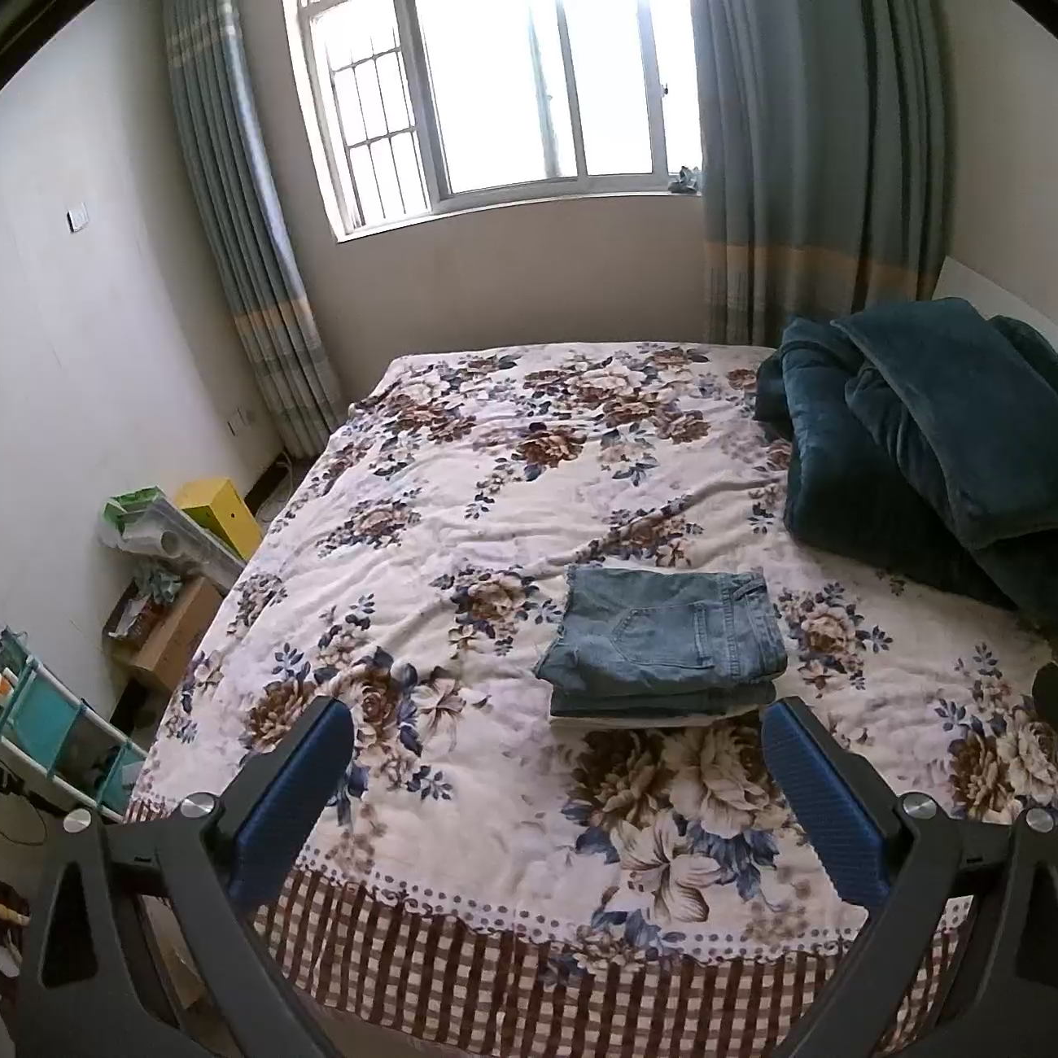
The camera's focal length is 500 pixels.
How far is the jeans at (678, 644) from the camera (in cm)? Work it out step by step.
Physical size ≈ 16.9 cm
Edge pixels: (554, 640), (784, 649)
Size in the image = √((784 − 554)² + (649 − 640)²) = 230 px
Depth = focal length × physical size ÷ size in the image = 500 × 16.9 ÷ 230 = 36.7 cm
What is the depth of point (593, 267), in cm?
85.3
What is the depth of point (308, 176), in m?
0.743
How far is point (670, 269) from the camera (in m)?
0.834
